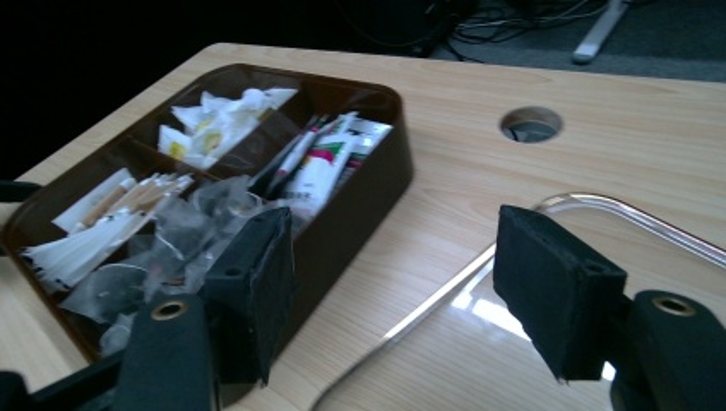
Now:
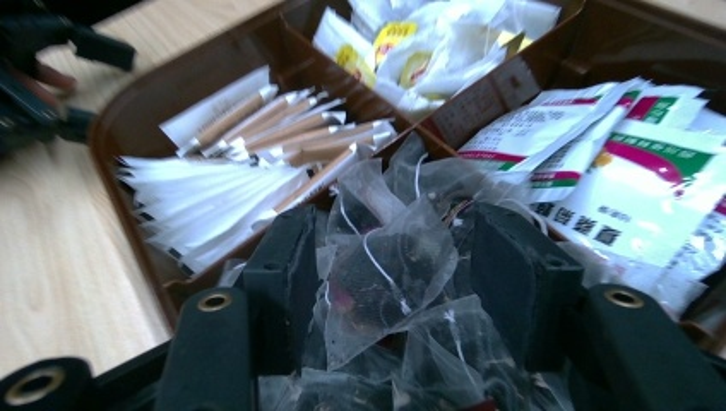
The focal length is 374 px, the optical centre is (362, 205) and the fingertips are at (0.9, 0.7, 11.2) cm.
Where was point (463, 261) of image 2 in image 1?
[219, 229]
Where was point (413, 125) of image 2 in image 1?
[203, 174]
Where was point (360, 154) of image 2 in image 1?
[171, 196]
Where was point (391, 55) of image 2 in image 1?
[194, 140]
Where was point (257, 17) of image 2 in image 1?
[114, 140]
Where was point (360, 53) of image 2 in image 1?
[182, 145]
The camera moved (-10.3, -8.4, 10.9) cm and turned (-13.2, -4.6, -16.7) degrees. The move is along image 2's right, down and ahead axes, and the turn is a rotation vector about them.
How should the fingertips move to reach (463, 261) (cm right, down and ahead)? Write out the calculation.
Match in image 1: (219, 229)
Lens distortion: small
Corrected for the turn = (219, 229) rotated by (13.2, 4.6, 16.7) degrees = (261, 106)
Shift in x = 261 - 463 = -202 px
Pixels from centre = 261 - 362 = -101 px
Depth = (focal length * move right - pixels from centre * move ahead) / shift = (374 * (-10.3) - (-101) * 10.9) / (-202) = (-3852.2 - (-1100.9)) / (-202) = -2751.3 / (-202) = 13.6 cm
Right of the camera = (x - centre x) * depth / focal length = (463 - 362) * 13.6 / 374 = 3.7 cm
Down from the camera = (y - centre y) * depth / focal length = (261 - 205) * 13.6 / 374 = 2.0 cm
Offset = (right, down, depth) - fingertips = (3.7, 2.0, 13.6) - (0.9, 0.7, 11.2) = (2.8, 1.3, 2.4) cm
Between the fingers? no
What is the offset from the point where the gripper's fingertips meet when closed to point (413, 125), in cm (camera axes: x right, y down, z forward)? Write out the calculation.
Match in image 1: (203, 174)
Lens distortion: small
Corrected for the turn = (203, 174) rotated by (13.2, 4.6, 16.7) degrees = (257, 45)
Shift in x = 257 - 413 = -156 px
Pixels from centre = 257 - 362 = -105 px
Depth = (focal length * move right - pixels from centre * move ahead) / shift = (374 * (-10.3) - (-105) * 10.9) / (-156) = (-3852.2 - (-1144.5)) / (-156) = -2707.7 / (-156) = 17.4 cm
Right of the camera = (x - centre x) * depth / focal length = (413 - 362) * 17.4 / 374 = 2.4 cm
Down from the camera = (y - centre y) * depth / focal length = (125 - 205) * 17.4 / 374 = -3.7 cm
Offset = (right, down, depth) - fingertips = (2.4, -3.7, 17.4) - (0.9, 0.7, 11.2) = (1.5, -4.4, 6.2) cm
Between the fingers? no
